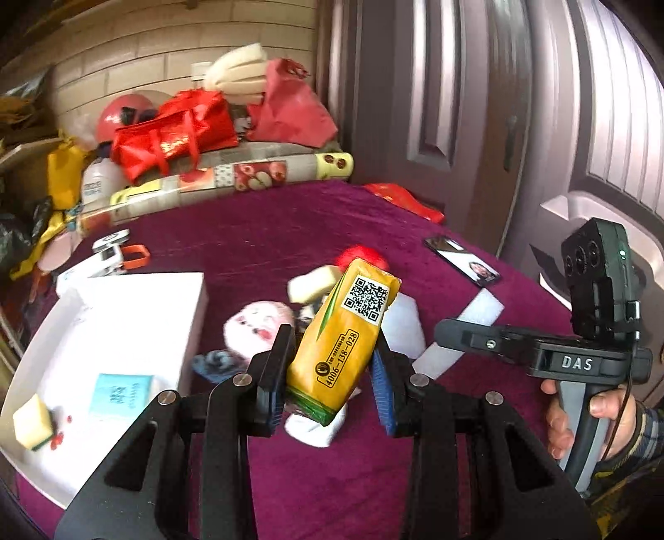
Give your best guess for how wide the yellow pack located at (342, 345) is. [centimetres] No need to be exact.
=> Best guess: 3 centimetres.
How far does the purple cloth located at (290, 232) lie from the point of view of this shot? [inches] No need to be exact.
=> It's about 19 inches away.
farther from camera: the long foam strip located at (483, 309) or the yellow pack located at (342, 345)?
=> That's the long foam strip.
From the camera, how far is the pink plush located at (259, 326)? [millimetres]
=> Close to 234 millimetres.
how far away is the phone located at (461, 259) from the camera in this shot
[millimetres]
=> Estimated at 418 millimetres.
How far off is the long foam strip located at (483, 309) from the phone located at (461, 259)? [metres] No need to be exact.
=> The distance is about 0.32 metres.
